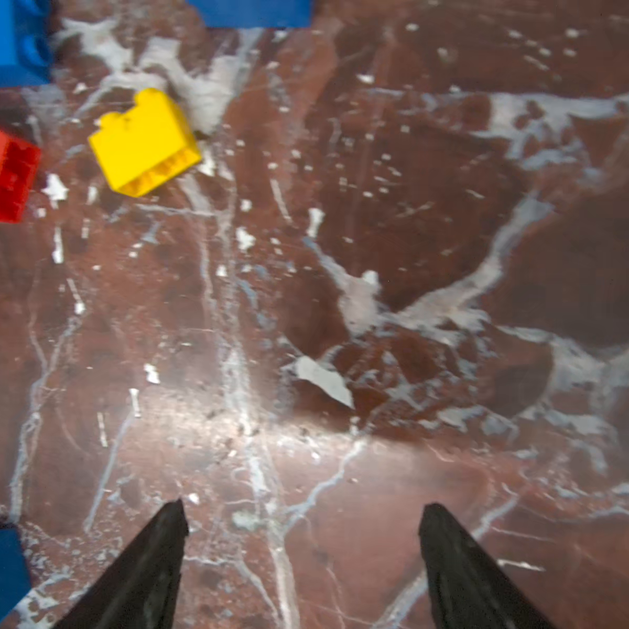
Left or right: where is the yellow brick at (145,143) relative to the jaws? left
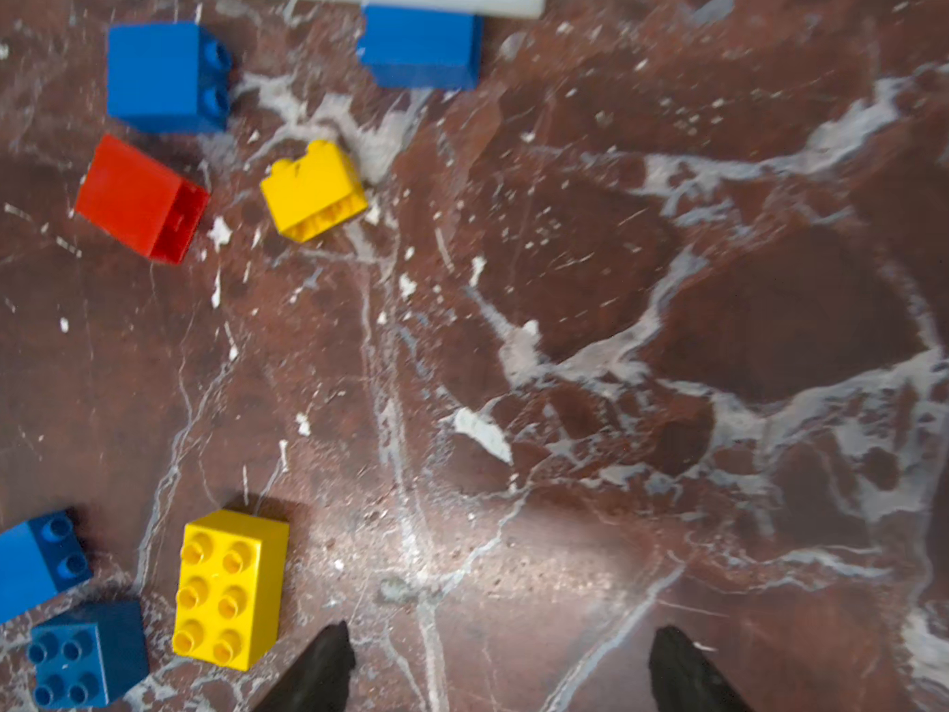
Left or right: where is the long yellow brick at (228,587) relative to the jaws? left
